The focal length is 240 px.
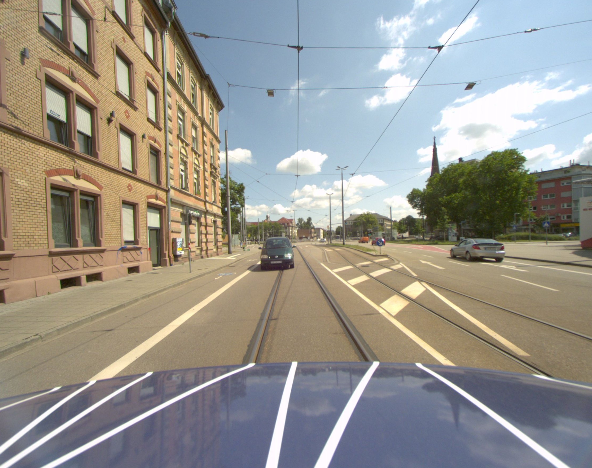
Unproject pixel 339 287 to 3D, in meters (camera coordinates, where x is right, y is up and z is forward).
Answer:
(1.43, -1.77, 7.91)

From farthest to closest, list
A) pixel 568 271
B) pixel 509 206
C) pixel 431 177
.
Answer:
pixel 431 177 > pixel 509 206 > pixel 568 271

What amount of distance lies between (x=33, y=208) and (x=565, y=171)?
93542 mm

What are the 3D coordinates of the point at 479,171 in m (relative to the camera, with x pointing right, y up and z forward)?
(38.42, 12.92, 51.22)

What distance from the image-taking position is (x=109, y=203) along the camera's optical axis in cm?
972

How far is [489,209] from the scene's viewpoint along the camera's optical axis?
5086 cm

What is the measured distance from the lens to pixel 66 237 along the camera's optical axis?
8.01 metres

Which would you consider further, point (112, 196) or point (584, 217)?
point (584, 217)

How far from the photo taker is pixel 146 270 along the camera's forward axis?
466 inches

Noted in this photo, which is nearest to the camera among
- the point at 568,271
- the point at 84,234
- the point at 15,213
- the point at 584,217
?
the point at 15,213

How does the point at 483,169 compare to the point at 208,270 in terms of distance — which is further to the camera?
the point at 483,169

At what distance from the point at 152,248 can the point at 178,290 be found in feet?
16.5

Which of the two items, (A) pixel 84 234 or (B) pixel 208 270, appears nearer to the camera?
(A) pixel 84 234

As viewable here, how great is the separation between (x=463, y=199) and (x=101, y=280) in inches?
2783

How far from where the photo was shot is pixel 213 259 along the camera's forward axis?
20.0 meters

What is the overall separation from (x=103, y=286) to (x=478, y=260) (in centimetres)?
1842

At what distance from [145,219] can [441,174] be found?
71.9m

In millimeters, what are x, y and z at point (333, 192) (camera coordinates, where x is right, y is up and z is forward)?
(10184, 11068, 66146)

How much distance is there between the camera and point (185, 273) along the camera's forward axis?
479 inches

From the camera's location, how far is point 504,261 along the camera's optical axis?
13.6 metres

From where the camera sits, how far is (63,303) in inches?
255

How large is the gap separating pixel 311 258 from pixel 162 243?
1037 cm

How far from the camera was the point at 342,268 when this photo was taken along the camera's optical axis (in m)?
12.4
